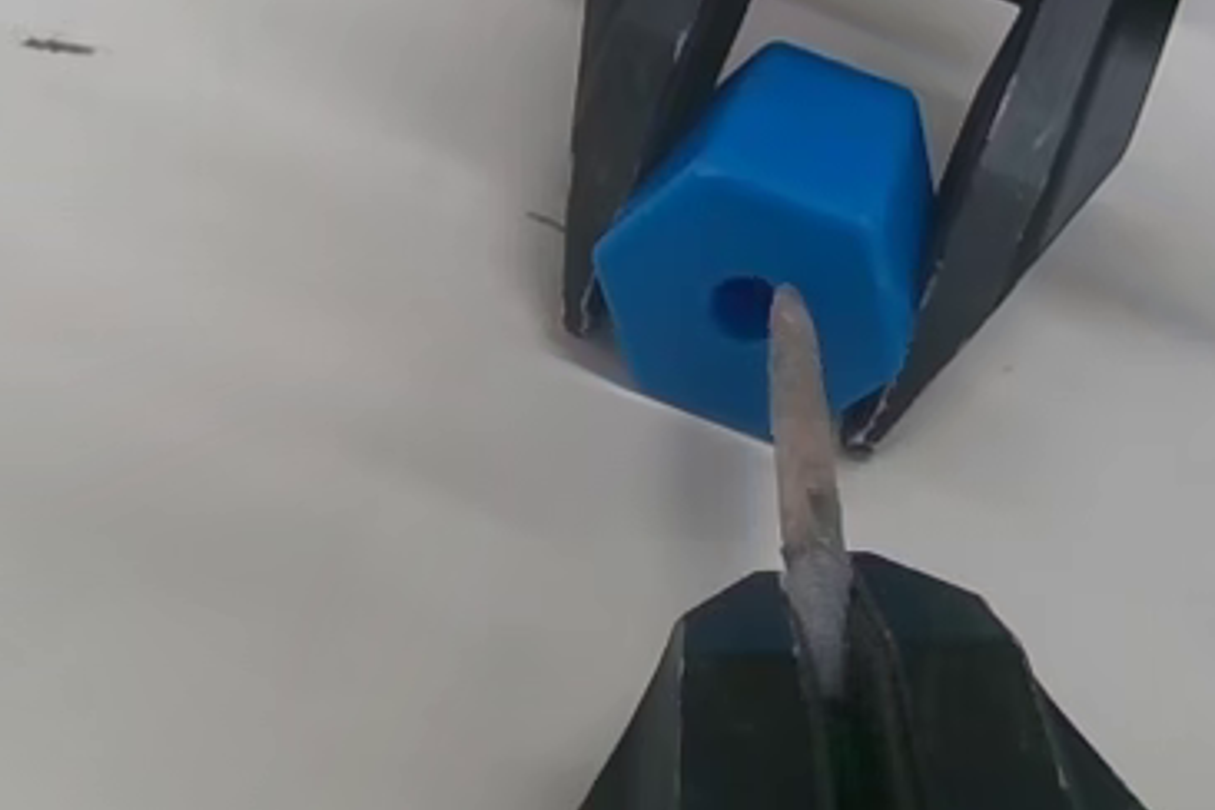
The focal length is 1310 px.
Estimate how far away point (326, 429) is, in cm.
13.3
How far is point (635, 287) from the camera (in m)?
0.142
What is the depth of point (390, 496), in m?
0.130
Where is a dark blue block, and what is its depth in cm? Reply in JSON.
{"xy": [801, 180], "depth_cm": 13.5}
